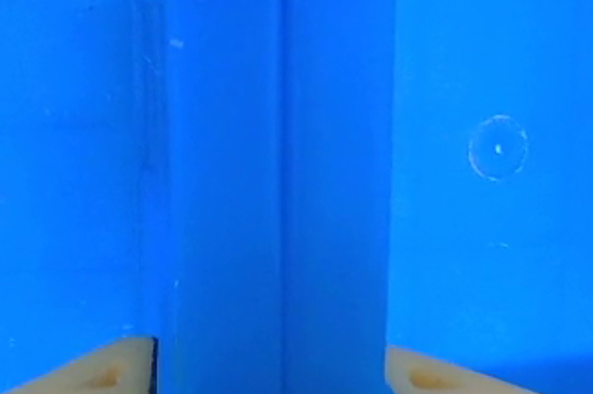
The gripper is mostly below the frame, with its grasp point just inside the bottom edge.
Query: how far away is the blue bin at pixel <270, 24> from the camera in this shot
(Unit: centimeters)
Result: Its depth is about 5.7 cm.
